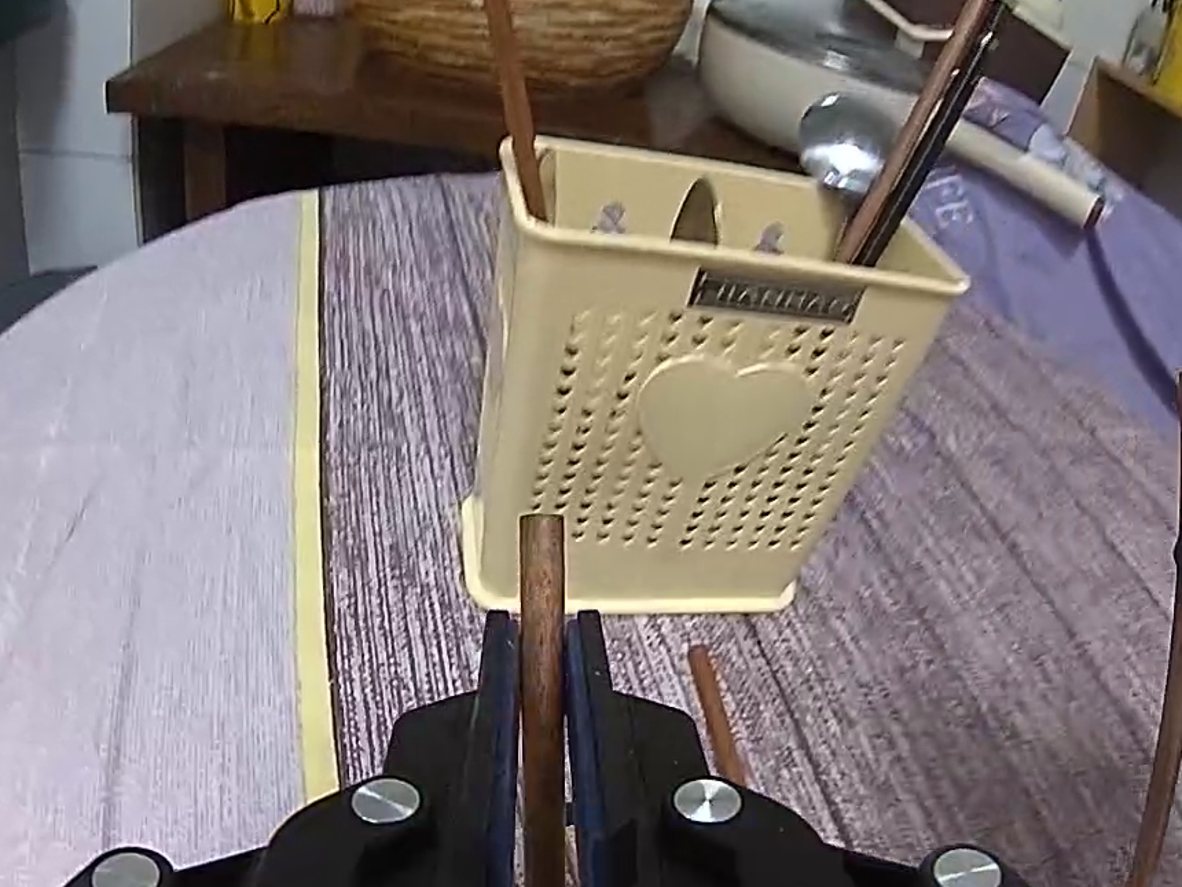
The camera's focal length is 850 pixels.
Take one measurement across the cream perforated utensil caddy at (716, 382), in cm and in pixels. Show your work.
Physical size ≈ 16.8 cm
Opposite edges: (691, 611), (740, 168)
Size in pixels = √((740 − 691)² + (611 − 168)²) = 446 px
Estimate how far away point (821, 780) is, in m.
0.268
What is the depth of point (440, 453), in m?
0.373
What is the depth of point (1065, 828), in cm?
25.3
